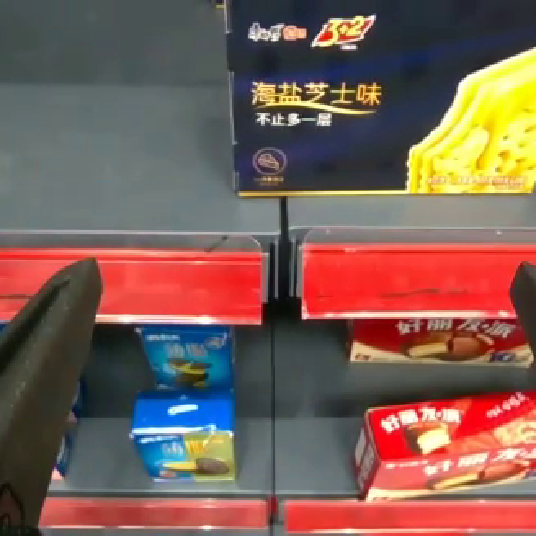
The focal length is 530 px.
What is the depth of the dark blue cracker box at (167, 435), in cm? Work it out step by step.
True span ≈ 9.8 cm
Edges: (131, 437), (232, 434)
Apparent span = √((232 − 131)² + (437 − 434)²) = 101 px
Distance = focal length × true span / apparent span = 530 × 9.8 / 101 = 51.4 cm
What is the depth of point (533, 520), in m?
0.590
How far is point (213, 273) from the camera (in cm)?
26.5
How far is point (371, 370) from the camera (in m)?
0.686
